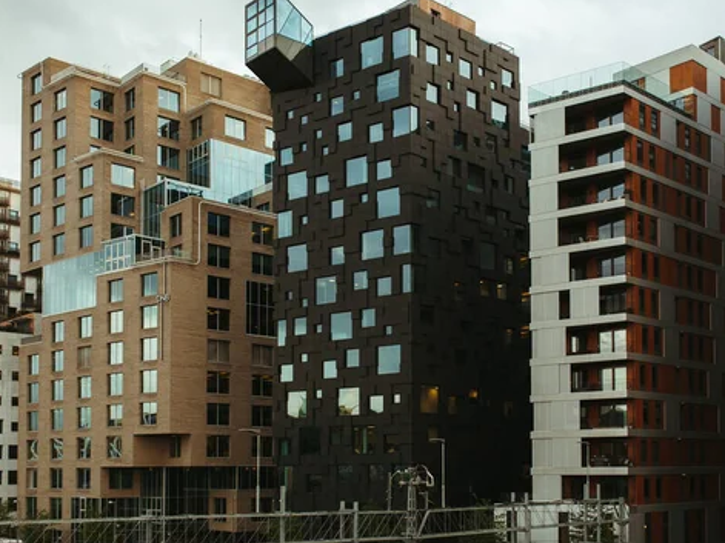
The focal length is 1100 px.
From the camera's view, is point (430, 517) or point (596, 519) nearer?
point (596, 519)

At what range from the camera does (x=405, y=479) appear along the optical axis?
7795 cm

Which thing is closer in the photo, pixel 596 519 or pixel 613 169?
pixel 596 519

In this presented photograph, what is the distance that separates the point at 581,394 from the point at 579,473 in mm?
5591

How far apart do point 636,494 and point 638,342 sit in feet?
35.1

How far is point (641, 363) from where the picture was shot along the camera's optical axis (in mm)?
78420

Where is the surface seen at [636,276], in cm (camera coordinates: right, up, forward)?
(1977, -33, 7933)

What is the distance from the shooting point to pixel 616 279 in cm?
7854

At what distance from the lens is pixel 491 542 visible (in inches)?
3095

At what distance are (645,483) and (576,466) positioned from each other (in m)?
4.93

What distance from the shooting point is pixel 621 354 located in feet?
255

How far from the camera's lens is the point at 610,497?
253 ft

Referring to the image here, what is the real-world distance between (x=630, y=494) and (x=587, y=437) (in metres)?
4.98

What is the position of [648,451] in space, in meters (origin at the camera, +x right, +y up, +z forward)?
(20.35, -12.80, 78.07)

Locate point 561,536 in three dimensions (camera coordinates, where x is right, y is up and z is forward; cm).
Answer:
(1401, -1867, 7753)

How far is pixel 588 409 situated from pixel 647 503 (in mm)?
7660

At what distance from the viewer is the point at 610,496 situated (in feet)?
253

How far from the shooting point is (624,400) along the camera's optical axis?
77.6m

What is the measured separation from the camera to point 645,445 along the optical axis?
256 feet

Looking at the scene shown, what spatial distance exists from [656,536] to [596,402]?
1022cm
